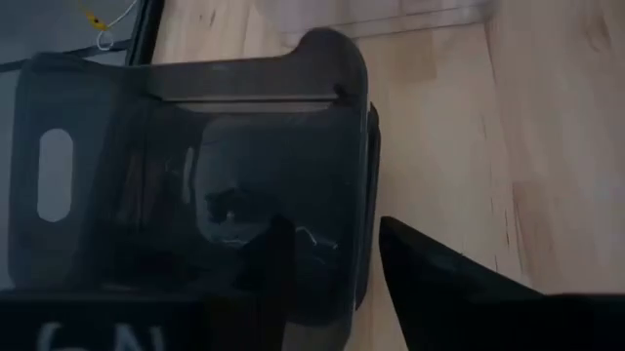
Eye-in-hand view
### is the surface at column 486, row 110 more distant from the lens than the surface at column 209, row 36
no

### Does the gap between the lens and the surface at column 497, row 49 exceed 0.5 m?
no

### Can you tell how far the surface at column 601, row 144 is from the camera, in meters? Leave out the unit.
0.244

### Give the 3D distance separating the surface at column 497, row 49 and the surface at column 209, row 36. Report lengths in meters. Leave out the unit.
0.332

### Distance from camera: which is greater, the surface at column 587, row 82 or the surface at column 607, row 292?
surface at column 587, row 82

### Is the surface at column 391, row 319 less than 0.3 m away from where the picture was taken?
yes

### What's the length of the vector from the surface at column 587, row 82 to the surface at column 391, row 319, in meters? Leave out the unit.
0.256

### Measure the surface at column 607, row 292 to the surface at column 601, row 144, straight line. Report lengths in meters. Leave out the unit.
0.111

